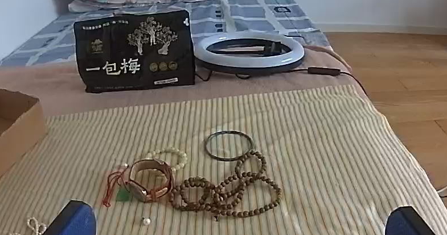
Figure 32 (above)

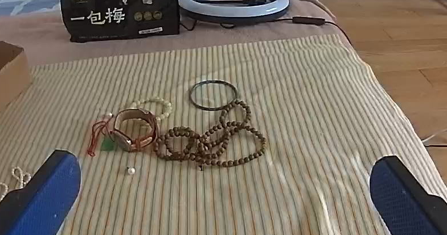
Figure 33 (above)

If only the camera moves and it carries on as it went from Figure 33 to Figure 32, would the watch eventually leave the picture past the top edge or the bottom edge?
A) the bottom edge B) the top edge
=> A
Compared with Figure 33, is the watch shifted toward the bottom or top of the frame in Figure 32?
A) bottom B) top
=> A
